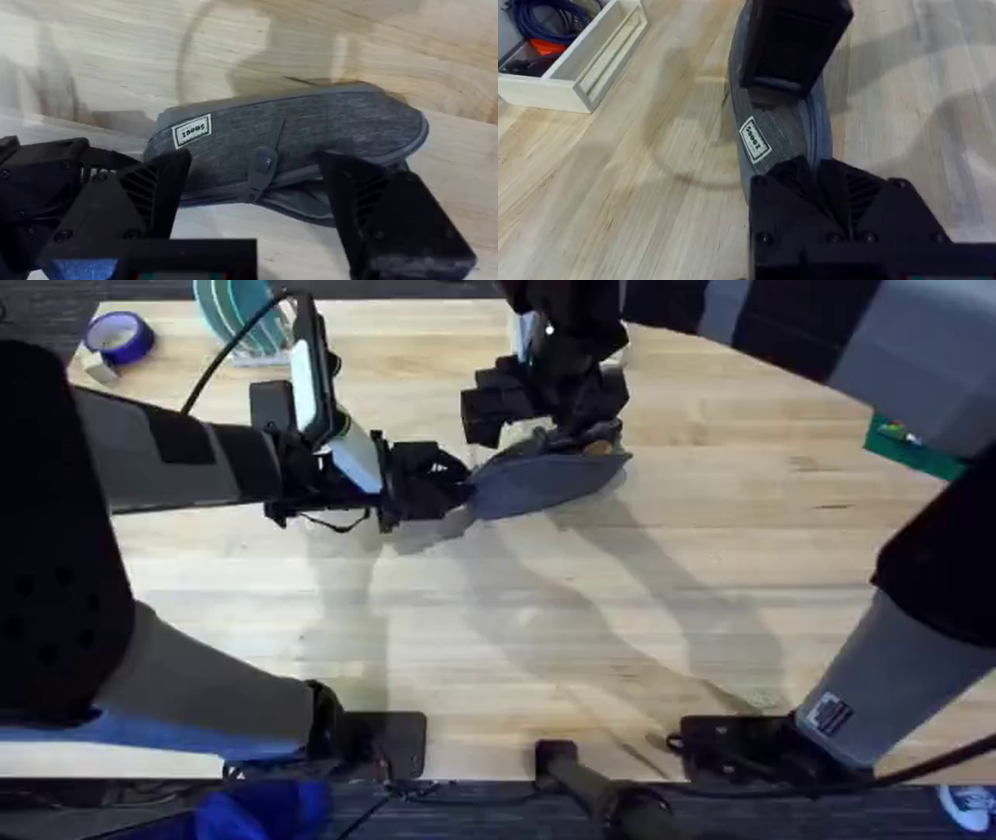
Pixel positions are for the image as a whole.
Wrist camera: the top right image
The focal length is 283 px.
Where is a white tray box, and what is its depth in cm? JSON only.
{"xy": [580, 57], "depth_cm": 33.9}
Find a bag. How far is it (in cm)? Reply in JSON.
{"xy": [782, 133], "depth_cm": 22.4}
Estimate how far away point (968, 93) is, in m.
0.315
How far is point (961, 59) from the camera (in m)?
0.350
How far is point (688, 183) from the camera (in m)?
0.266
